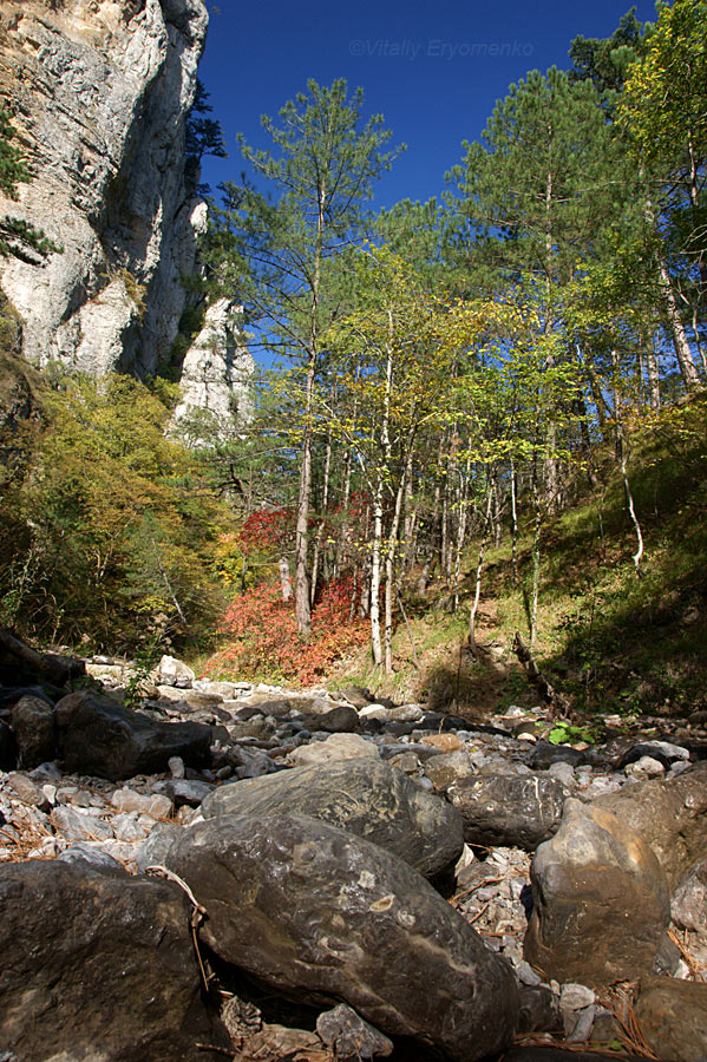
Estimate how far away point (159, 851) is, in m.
2.770
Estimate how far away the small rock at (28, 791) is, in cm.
329.5
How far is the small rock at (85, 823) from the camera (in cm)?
309.4
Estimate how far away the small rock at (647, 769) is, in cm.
477.0
